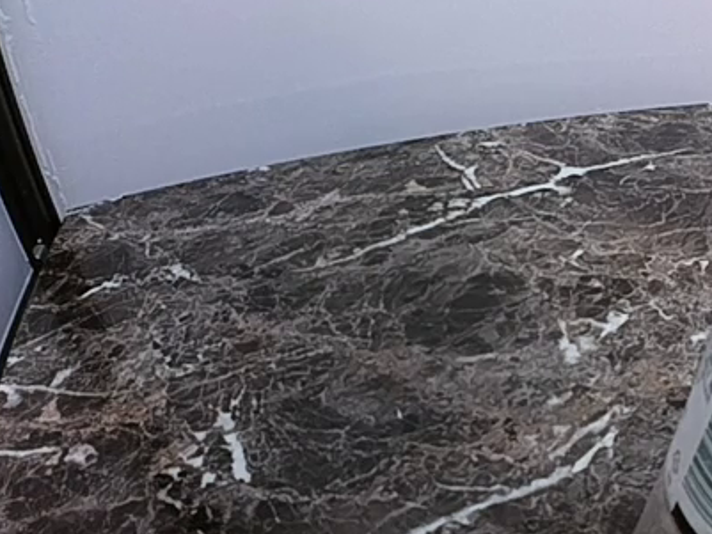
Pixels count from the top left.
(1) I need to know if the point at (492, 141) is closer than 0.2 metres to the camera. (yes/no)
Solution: no
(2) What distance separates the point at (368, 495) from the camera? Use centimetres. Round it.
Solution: 21
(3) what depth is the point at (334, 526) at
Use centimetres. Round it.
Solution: 20
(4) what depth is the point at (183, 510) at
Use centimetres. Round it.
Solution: 21
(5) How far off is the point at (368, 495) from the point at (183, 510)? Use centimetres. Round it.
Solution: 7
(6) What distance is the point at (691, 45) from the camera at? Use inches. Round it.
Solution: 18
